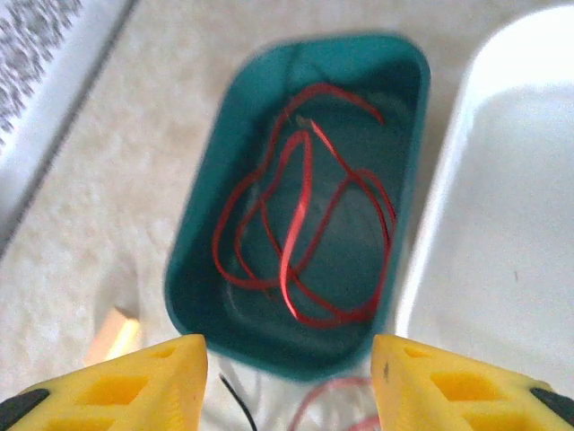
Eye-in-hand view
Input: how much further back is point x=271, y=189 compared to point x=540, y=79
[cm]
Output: 8.2 centimeters.
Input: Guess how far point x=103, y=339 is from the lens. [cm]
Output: 33.7 centimeters.
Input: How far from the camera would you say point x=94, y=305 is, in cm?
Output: 37.5 centimeters.
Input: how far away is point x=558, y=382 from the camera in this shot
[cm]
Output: 20.2 centimeters.
